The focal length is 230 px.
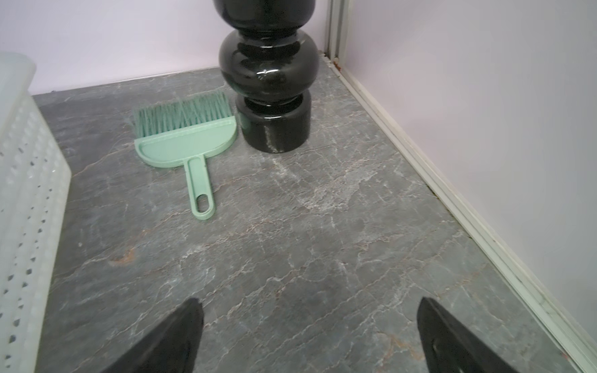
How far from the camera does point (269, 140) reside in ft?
0.88

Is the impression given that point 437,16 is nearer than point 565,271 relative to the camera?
No

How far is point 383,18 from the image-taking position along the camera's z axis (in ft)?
1.07

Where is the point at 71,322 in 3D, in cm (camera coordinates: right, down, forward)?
(-16.9, 9.5, 17.8)

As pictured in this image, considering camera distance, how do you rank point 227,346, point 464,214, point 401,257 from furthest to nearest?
point 464,214
point 401,257
point 227,346

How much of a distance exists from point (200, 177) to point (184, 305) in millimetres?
189

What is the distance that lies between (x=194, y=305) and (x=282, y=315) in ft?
0.34

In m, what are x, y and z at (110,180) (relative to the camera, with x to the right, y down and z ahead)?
(-0.207, -0.006, 0.259)

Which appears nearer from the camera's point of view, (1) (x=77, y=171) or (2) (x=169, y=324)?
(2) (x=169, y=324)

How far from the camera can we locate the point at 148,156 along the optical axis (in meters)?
0.27

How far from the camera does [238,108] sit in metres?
0.26

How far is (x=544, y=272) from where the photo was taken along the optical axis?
0.20 metres

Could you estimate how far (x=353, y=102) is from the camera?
0.35 meters

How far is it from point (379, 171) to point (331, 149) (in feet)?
0.21

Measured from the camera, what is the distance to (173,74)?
39.8 centimetres

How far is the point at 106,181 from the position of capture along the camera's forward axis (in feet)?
0.85

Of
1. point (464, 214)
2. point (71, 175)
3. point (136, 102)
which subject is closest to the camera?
point (464, 214)

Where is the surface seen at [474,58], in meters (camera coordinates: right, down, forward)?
(0.180, -0.122, 0.221)

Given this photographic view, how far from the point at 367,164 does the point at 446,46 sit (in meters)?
0.15

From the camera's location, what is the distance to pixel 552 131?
0.585 feet

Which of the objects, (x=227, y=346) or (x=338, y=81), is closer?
(x=227, y=346)

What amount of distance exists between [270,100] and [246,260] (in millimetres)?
145

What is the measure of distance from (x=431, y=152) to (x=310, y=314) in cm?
23.3
